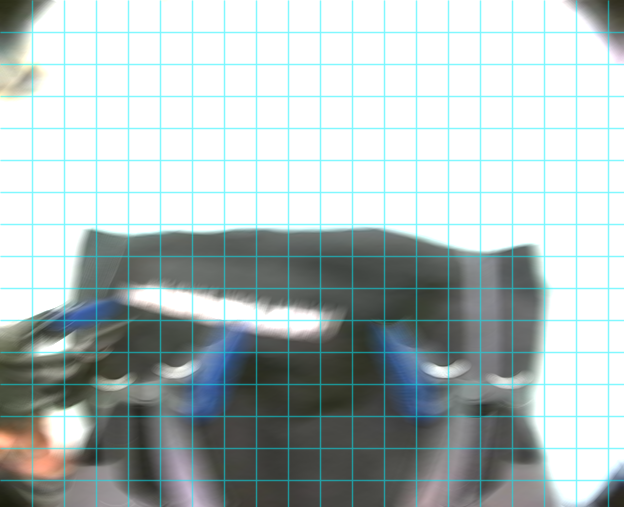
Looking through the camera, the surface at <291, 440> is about 13.9 cm away.
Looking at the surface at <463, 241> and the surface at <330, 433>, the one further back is the surface at <463, 241>.
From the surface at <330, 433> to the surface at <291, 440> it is 2.9 cm.
